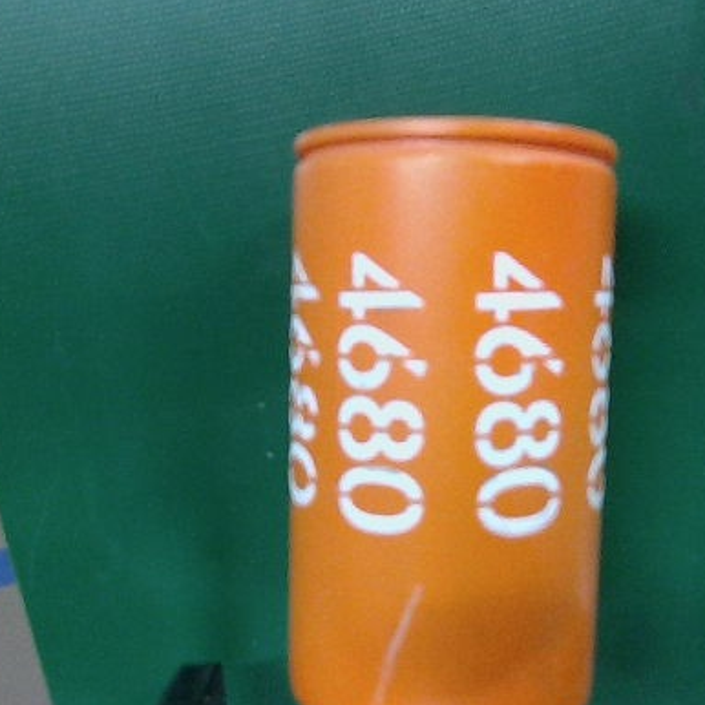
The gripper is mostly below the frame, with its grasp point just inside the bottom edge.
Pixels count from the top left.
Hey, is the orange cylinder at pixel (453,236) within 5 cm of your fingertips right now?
no
